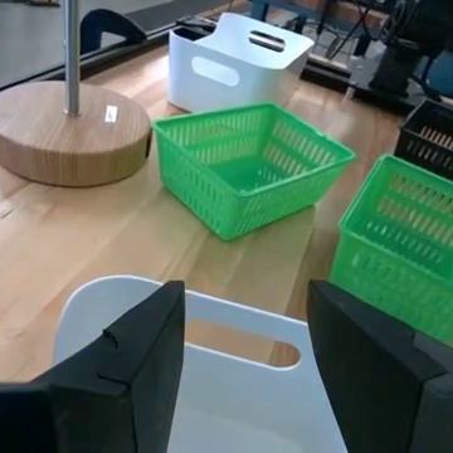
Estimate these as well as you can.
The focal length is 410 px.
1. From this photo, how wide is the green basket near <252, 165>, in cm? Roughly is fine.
17 cm
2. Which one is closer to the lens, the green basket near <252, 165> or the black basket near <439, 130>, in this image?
That's the green basket.
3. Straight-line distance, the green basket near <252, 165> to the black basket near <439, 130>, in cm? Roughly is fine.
30 cm
